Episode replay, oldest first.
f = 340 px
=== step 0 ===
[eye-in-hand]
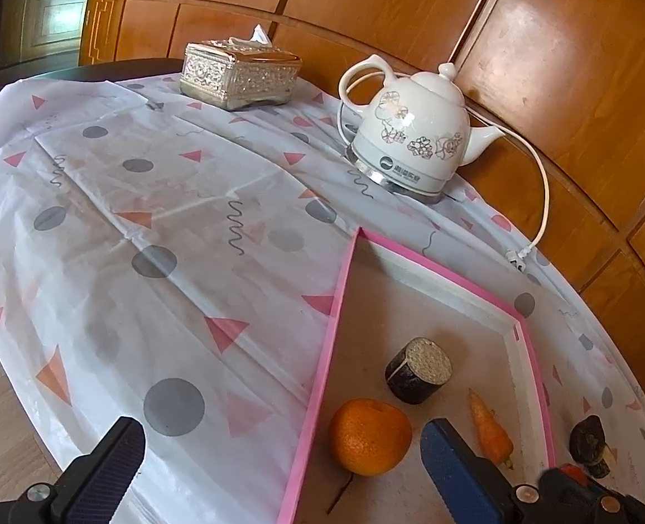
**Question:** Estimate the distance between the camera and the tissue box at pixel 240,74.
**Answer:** It's 17.5 in away.

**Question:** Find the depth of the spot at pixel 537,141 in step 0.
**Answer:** Around 17.6 in.

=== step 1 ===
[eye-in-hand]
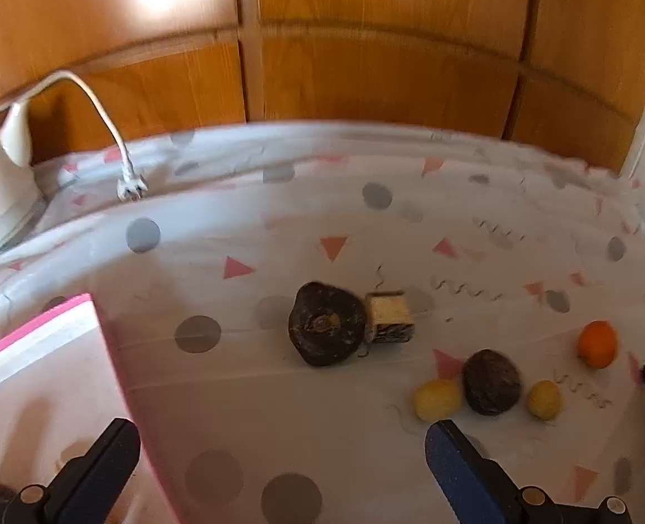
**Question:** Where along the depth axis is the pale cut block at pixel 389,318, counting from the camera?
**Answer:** The pale cut block at pixel 389,318 sits about 7.9 in away.

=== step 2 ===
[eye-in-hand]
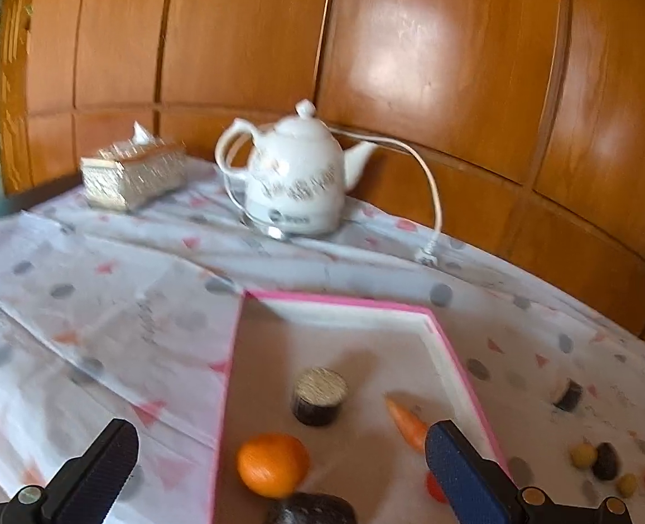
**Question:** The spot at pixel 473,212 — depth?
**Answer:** 21.5 in.

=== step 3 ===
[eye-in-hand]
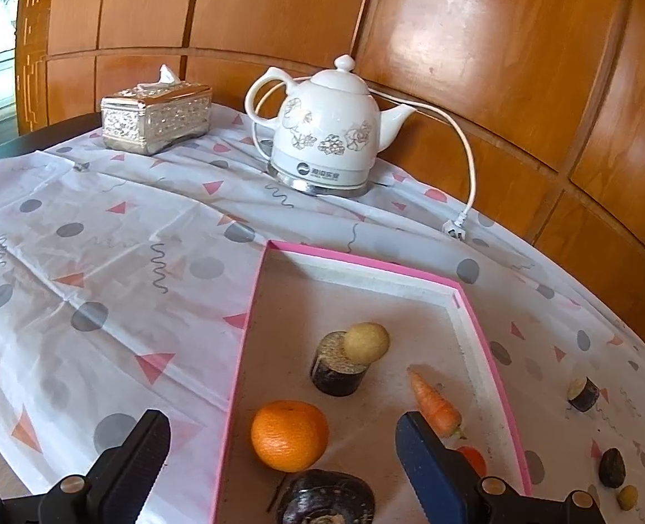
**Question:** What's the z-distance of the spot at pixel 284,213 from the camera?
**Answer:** Approximately 14.9 in.

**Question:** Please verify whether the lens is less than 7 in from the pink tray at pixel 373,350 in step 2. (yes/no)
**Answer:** No

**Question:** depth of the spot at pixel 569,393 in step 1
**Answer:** Its depth is about 7.7 in.

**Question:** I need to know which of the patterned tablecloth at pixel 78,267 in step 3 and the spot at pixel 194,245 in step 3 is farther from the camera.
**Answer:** The more distant is the spot at pixel 194,245 in step 3.

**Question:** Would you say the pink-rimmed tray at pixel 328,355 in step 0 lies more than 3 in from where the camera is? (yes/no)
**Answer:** Yes

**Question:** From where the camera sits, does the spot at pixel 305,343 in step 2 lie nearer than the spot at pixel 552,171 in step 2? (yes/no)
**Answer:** Yes

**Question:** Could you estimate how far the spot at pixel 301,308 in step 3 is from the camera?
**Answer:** Approximately 10.5 in.

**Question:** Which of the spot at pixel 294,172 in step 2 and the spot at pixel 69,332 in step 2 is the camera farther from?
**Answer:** I'd go with the spot at pixel 294,172 in step 2.

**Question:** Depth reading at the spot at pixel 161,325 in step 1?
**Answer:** Approximately 8.3 in.

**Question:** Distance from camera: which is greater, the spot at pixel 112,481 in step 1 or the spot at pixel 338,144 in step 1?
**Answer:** The spot at pixel 338,144 in step 1 is more distant.

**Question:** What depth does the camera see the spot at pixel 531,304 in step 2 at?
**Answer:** Close to 16.7 in.

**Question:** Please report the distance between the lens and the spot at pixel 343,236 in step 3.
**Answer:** It's 14.6 in away.

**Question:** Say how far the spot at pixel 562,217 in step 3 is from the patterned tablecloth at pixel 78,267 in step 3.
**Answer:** About 25.7 in.

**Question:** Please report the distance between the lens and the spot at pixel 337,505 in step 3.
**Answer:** The depth is 4.8 in.

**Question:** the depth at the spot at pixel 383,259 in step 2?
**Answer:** It's about 17.2 in away.

